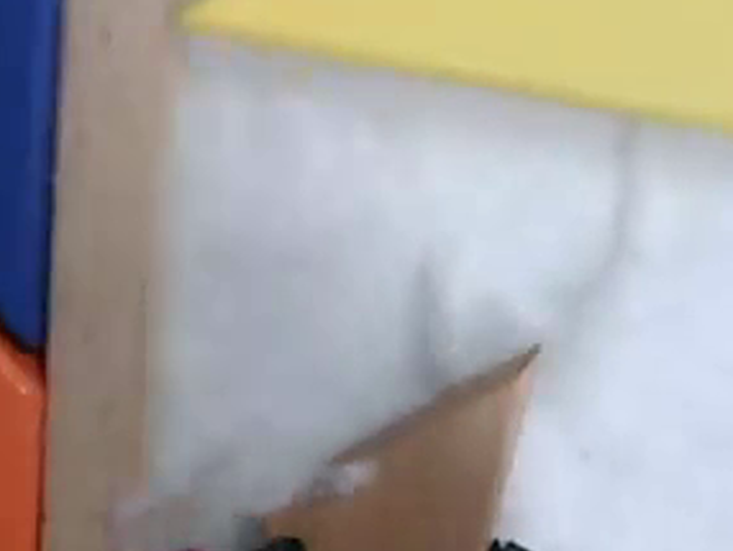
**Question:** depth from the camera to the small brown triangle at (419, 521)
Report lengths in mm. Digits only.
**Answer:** 117

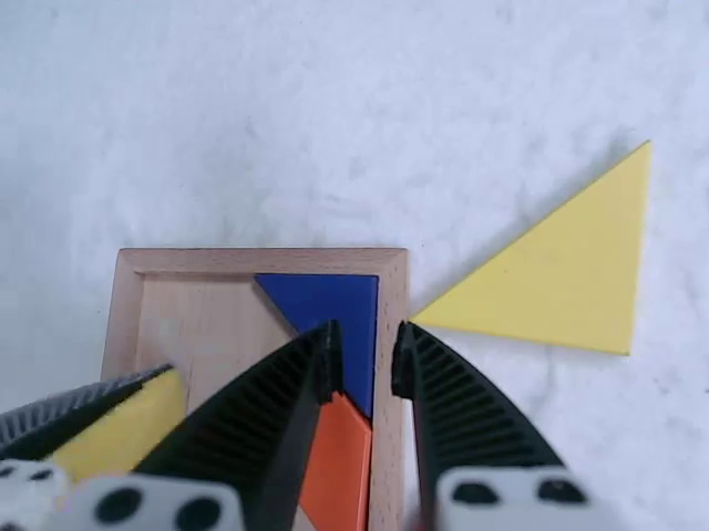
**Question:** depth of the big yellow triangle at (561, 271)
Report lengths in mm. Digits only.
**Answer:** 164

